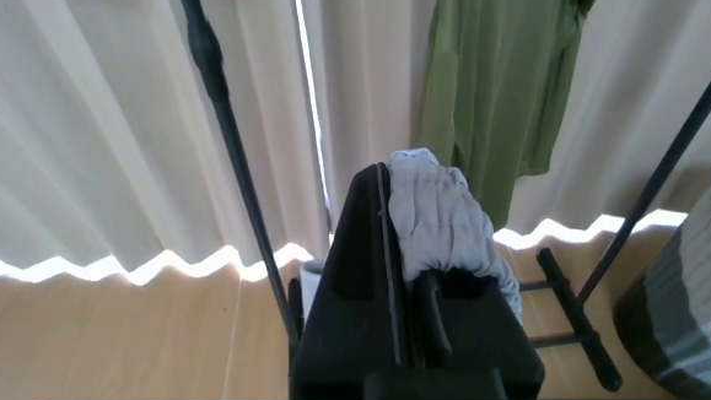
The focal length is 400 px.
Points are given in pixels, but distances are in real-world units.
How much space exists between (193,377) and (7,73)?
26.52 inches

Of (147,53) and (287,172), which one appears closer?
(147,53)

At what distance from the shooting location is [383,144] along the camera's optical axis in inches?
34.26

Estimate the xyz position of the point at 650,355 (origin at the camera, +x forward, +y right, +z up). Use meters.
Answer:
(0.829, 0.640, -0.337)

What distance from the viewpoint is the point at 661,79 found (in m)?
0.77

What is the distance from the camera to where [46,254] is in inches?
40.14

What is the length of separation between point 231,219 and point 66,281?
0.48 m

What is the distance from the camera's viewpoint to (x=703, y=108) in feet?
1.89

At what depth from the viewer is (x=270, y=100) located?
0.78 meters

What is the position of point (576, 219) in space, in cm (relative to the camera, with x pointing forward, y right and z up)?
(108.0, 62.0, -5.4)

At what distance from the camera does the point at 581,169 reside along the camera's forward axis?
953 mm

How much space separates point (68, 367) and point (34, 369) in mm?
72

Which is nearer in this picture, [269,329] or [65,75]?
[65,75]

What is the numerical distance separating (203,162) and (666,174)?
0.88m

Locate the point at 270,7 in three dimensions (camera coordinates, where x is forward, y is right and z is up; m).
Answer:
(0.638, -0.136, 0.312)

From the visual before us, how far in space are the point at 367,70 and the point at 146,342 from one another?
772mm

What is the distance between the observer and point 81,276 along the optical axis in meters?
1.04

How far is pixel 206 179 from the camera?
0.89 metres

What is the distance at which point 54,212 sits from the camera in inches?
36.29

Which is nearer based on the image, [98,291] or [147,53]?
[147,53]

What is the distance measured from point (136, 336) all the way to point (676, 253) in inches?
46.23
